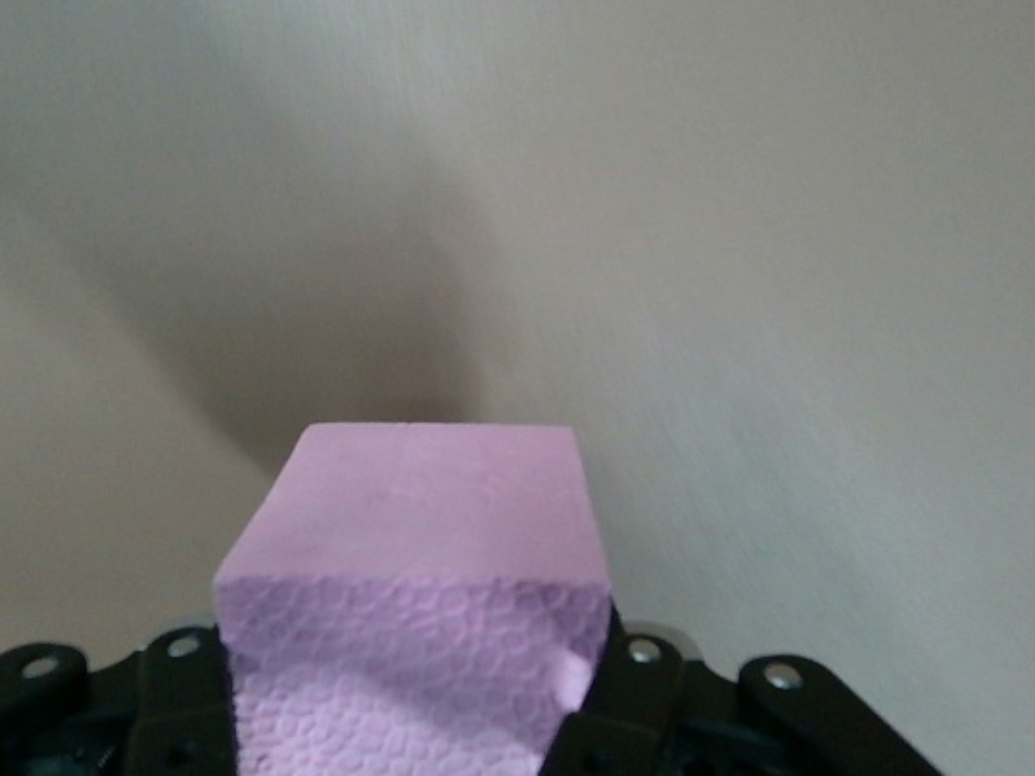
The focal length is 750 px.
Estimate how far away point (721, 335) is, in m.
0.221
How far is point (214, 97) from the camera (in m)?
0.203
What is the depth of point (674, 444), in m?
0.228
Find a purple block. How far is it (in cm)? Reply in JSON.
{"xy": [411, 592], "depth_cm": 11.3}
